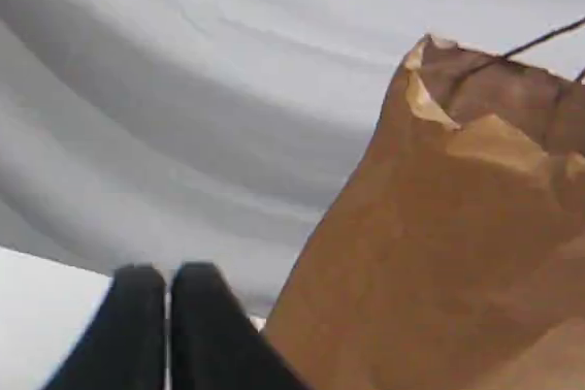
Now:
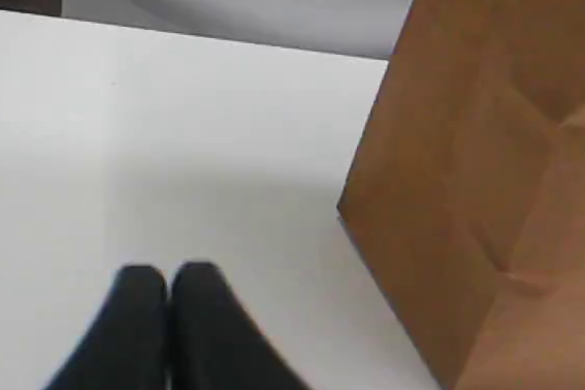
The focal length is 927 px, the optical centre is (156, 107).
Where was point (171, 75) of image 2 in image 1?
[51, 307]
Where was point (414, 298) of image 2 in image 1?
out of view
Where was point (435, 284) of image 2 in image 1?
out of view
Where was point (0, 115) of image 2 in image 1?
out of view
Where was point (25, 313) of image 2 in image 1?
out of view
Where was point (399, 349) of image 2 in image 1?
out of view
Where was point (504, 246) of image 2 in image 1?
out of view
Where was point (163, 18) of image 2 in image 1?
[48, 231]
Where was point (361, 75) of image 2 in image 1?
hidden
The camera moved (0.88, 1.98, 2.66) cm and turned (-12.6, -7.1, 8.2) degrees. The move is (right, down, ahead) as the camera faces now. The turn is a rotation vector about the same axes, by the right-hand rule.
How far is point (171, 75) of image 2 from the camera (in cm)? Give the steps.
Same point in image 1: (51, 307)
Lens distortion: small
With the camera's turn undone = (51, 307) rotated by (12.6, 7.1, -8.2) degrees = (182, 104)
Disparity in y = 104 - 75 = 29 px
Pixels from centre = 104 - 107 = -3 px
Depth = (focal length * move down - pixels from centre * move ahead) / disparity = (927 * 1.98 - (-3) * 2.66) / 29 = (1835.46 - (-7.98)) / 29 = 1843.44 / 29 = 63.6 cm
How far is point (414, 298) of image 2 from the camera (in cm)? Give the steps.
Same point in image 1: out of view, so can't triangulate
Estimated depth ≈ 43.8 cm
